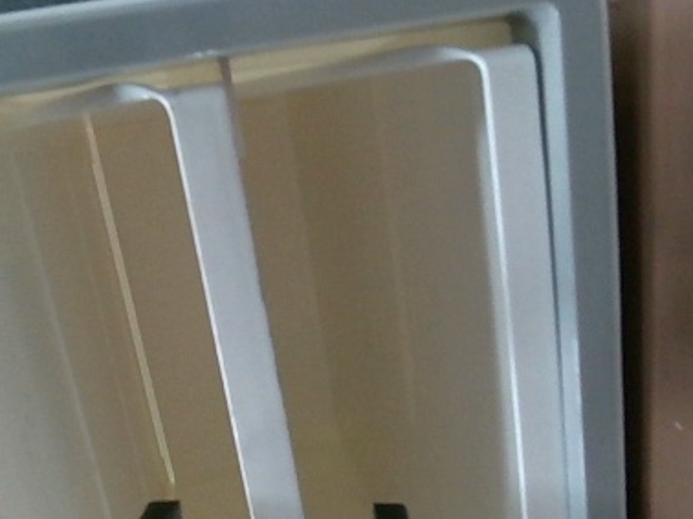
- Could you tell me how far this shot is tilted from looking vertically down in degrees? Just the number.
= 77
